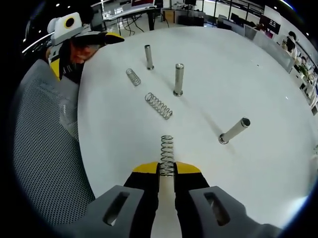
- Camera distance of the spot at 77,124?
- 18.1 centimeters
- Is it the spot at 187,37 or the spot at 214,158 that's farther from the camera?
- the spot at 187,37
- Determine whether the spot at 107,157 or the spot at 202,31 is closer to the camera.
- the spot at 107,157
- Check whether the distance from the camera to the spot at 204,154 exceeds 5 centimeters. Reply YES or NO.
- YES
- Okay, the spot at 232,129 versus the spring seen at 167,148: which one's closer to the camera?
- the spot at 232,129
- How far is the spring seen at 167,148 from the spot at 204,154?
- 5.0 centimeters
